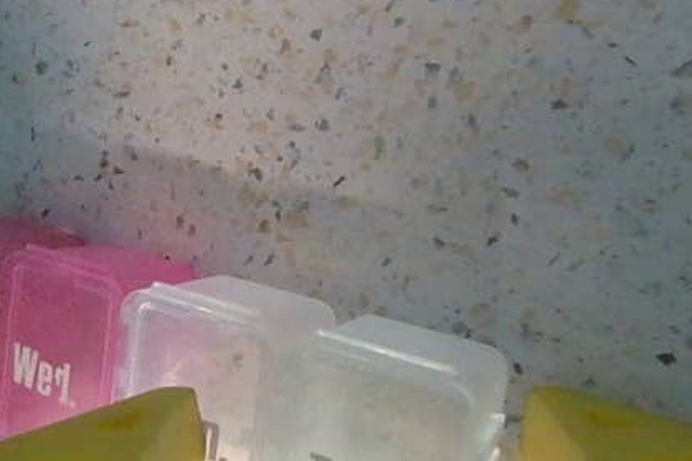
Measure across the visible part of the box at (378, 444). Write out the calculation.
Physical size ≈ 3.2 cm
Opposite edges: (262, 437), (498, 453)
Size in pixels = √((498 − 262)² + (453 − 437)²) = 237 px
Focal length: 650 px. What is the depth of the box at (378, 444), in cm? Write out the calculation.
Depth = focal length × physical size / size in pixels = 650 × 3.2 / 237 = 8.8 cm
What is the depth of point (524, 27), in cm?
9.8
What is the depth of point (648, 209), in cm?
9.1
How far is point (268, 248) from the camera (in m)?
0.12
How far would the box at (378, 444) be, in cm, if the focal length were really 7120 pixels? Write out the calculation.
Depth = focal length × physical size / size in pixels = 7120 × 3.2 / 237 = 96.1 cm
